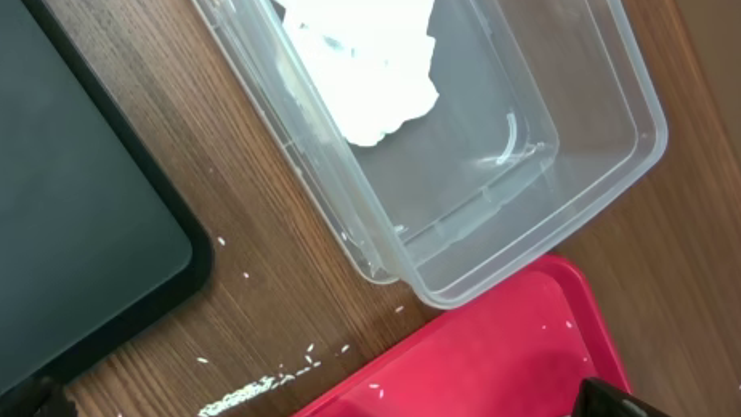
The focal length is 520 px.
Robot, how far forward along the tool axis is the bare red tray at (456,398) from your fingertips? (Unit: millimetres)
The bare red tray at (456,398): 221 millimetres.
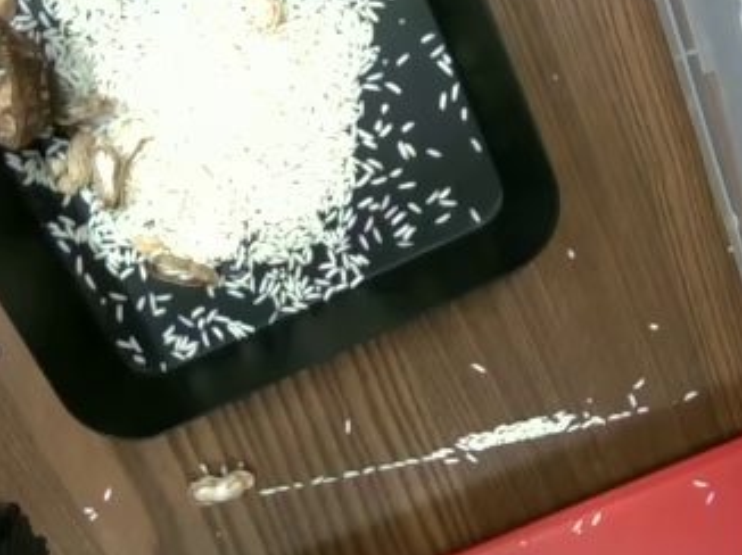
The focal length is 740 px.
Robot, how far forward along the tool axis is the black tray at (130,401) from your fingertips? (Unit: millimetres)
The black tray at (130,401): 163 millimetres.
